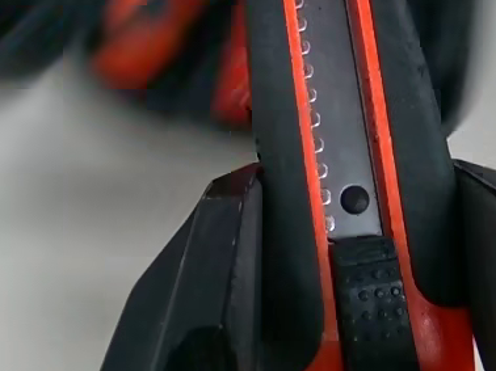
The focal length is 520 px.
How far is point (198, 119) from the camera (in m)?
0.180
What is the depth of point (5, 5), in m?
0.173
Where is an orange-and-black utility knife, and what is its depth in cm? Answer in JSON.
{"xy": [365, 351], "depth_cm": 8.1}
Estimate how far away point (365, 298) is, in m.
0.083
